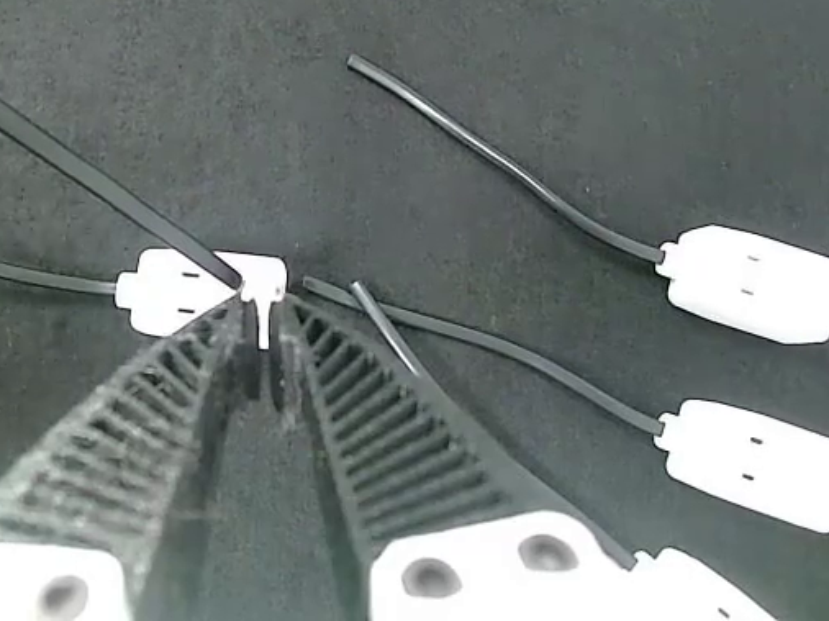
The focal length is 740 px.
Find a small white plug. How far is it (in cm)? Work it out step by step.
Location: (777, 469)
Endpoints: (739, 505), (769, 419)
Span in the image = √((769 - 739)² + (505 - 419)²) = 91 px
True span ≈ 2.9 cm
Depth = focal length · true span / span in the image = 740 · 2.9 / 91 = 23.6 cm
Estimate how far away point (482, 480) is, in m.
0.092
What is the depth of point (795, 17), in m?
0.286
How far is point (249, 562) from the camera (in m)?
0.243
